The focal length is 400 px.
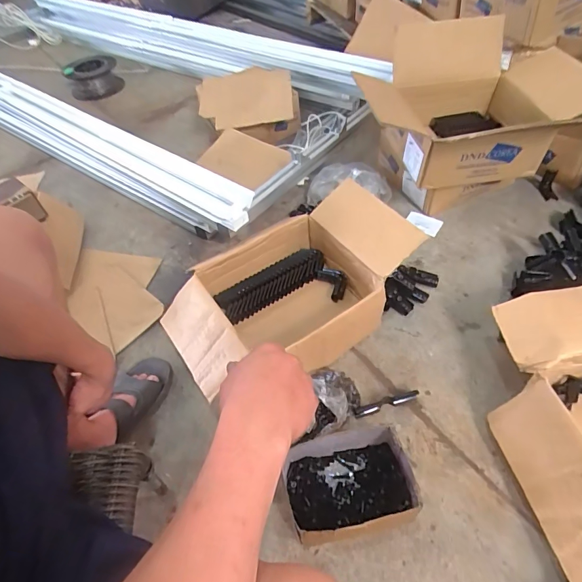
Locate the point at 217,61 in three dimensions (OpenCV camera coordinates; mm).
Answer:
(-380, -1182, 2033)

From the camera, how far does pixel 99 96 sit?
231.2 cm

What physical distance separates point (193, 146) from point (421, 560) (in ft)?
5.110

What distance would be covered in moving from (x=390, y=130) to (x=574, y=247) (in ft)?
1.793

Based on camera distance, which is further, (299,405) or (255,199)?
(255,199)

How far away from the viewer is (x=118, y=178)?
1305 mm

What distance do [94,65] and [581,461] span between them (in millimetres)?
2847

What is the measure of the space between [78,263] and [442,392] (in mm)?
1068

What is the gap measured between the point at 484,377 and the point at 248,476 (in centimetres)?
67.0

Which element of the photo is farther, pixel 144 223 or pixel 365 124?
pixel 144 223

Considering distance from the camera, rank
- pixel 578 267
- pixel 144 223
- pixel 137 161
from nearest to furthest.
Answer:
1. pixel 578 267
2. pixel 137 161
3. pixel 144 223

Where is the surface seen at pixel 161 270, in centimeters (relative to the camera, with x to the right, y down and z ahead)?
(-36.2, -5.8, 110.3)

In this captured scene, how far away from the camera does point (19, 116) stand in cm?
173.9

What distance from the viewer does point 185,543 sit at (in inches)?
10.05

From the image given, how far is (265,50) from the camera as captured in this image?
1752mm

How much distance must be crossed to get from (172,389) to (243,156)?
92.0 centimetres

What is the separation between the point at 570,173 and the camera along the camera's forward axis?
116.8 centimetres

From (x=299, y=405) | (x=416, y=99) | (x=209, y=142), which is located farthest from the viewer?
(x=209, y=142)

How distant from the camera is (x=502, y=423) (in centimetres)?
69.0

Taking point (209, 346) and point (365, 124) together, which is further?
point (365, 124)

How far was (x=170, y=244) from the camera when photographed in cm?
120.1

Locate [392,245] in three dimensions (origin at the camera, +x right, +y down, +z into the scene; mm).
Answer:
(212, -95, 821)

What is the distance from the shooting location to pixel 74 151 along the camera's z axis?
4.793 ft
